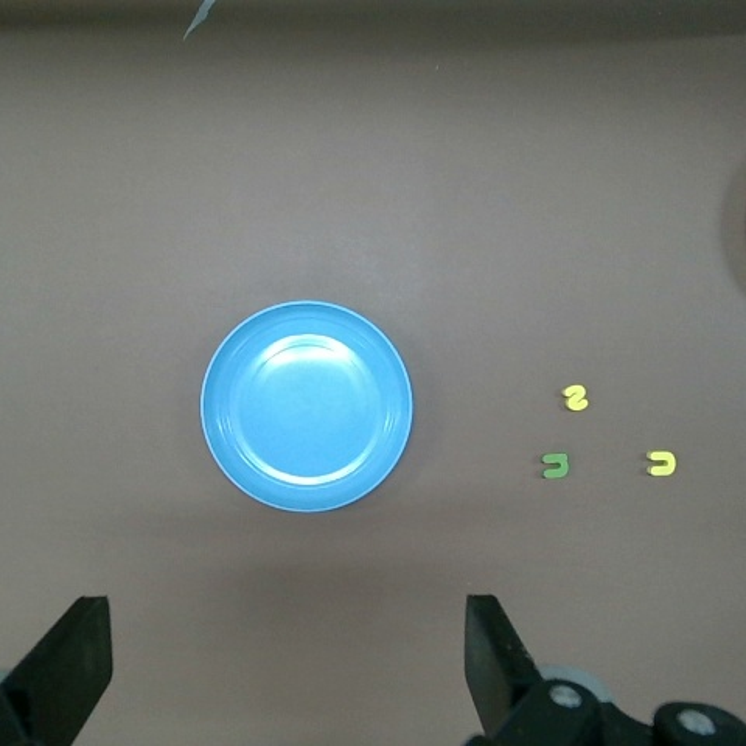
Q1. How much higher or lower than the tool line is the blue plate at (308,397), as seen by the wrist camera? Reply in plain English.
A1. Moving 0.4 in up aligns it.

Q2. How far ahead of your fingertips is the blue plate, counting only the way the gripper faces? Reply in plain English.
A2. The blue plate: 16.5 in.

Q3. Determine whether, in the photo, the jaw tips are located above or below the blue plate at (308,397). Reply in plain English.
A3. In the photo, the jaw tips are below the blue plate at (308,397).

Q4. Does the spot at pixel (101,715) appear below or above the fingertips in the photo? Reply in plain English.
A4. The spot at pixel (101,715) appears below the fingertips in the photo.

